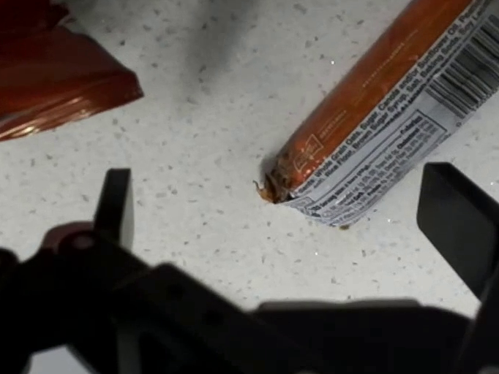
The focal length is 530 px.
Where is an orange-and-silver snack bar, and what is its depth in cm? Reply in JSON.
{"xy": [397, 102], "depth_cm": 18.4}
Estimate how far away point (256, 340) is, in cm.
7.7
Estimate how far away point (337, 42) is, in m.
0.198
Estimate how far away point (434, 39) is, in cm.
17.7
